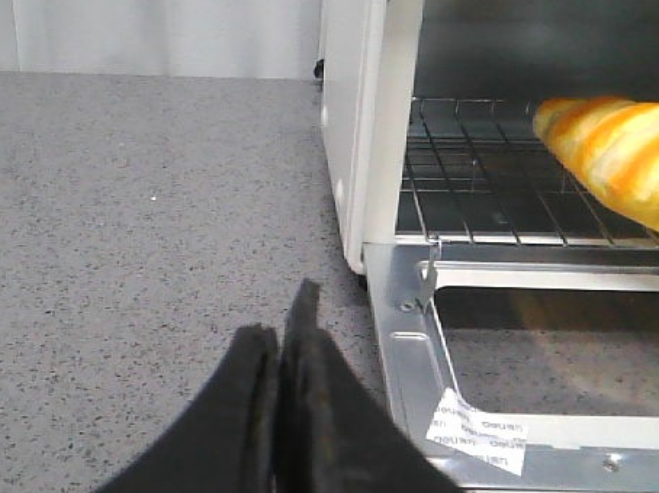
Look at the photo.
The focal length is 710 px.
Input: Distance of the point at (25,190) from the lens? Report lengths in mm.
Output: Somewhere near 519 mm.
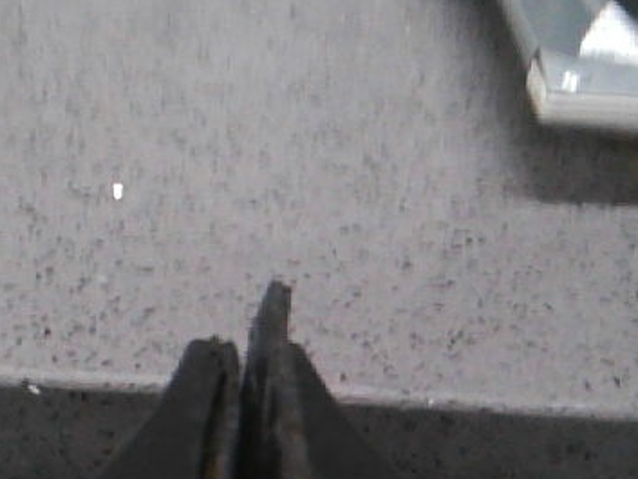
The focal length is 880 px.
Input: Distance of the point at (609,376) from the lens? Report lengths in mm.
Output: Somewhere near 192 mm.
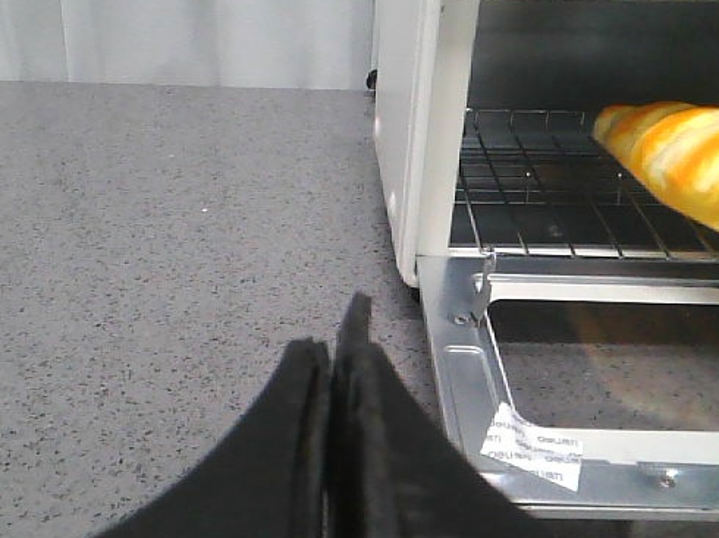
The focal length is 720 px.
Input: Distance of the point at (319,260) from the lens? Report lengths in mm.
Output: Somewhere near 472 mm.
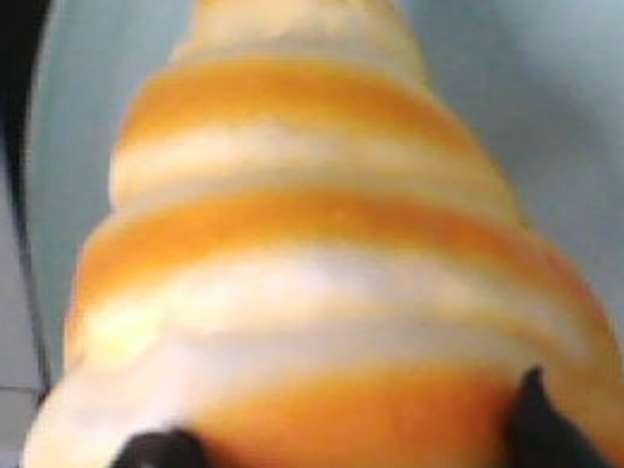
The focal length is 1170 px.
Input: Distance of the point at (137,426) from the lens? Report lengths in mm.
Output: Somewhere near 114 mm.
